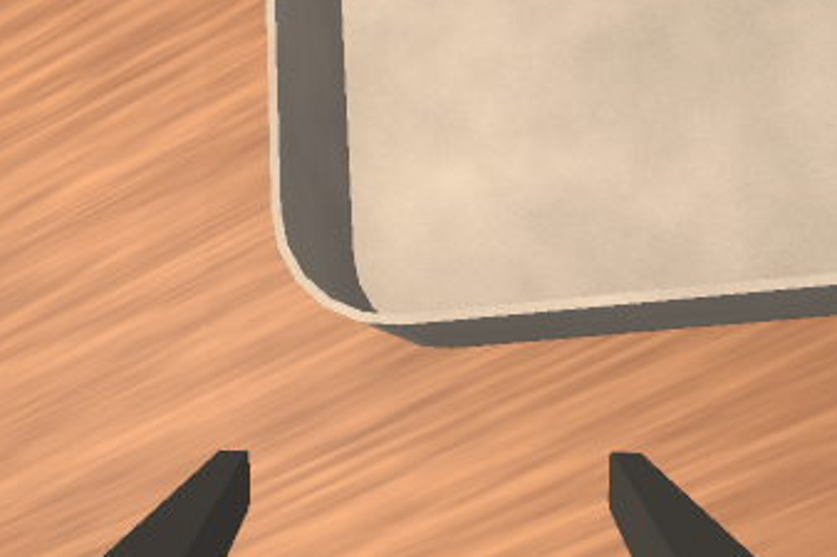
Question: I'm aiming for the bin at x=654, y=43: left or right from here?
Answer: right

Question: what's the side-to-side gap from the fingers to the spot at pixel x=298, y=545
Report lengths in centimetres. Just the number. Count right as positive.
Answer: -4

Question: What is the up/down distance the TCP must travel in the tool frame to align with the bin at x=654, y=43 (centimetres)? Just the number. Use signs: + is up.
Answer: +8

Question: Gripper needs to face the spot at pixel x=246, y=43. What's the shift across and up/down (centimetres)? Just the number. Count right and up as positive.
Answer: -6, +9

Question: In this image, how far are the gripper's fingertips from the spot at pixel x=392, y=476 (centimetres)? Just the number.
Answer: 9

